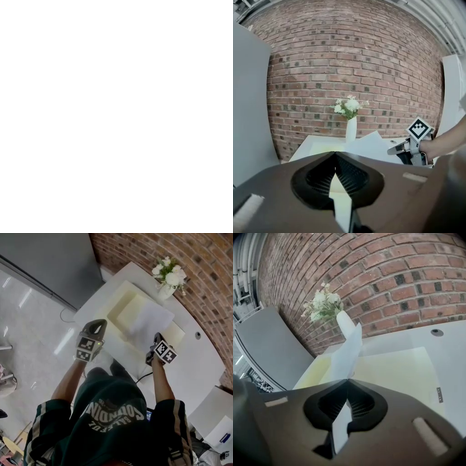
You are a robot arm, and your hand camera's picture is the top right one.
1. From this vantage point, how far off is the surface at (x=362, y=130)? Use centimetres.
66.3 centimeters
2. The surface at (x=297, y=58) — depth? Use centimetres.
42.3 centimeters
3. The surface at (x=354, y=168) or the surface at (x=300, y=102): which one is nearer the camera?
The surface at (x=354, y=168)
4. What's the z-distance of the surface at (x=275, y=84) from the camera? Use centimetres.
43.1 centimeters
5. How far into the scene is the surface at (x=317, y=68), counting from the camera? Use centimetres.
47.8 centimeters
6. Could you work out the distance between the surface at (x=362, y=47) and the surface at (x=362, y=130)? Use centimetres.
69.8 centimeters
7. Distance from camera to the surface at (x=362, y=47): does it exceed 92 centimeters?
No
